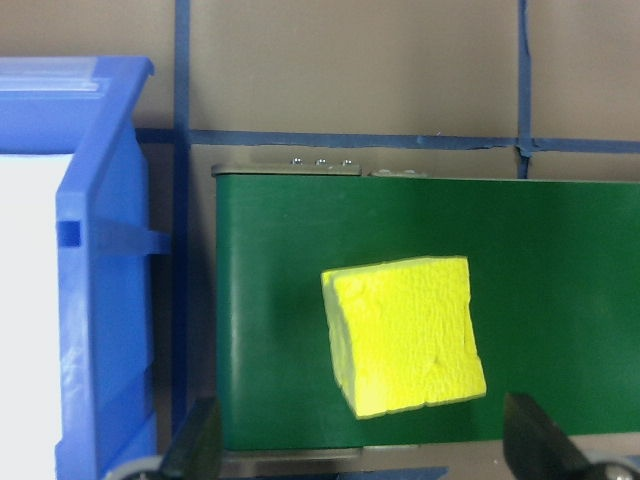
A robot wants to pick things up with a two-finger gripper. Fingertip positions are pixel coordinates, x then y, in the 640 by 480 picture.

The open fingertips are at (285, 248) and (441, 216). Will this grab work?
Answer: No

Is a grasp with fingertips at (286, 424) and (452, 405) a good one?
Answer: No

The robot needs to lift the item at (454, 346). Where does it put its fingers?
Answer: [[315, 336], [473, 313]]

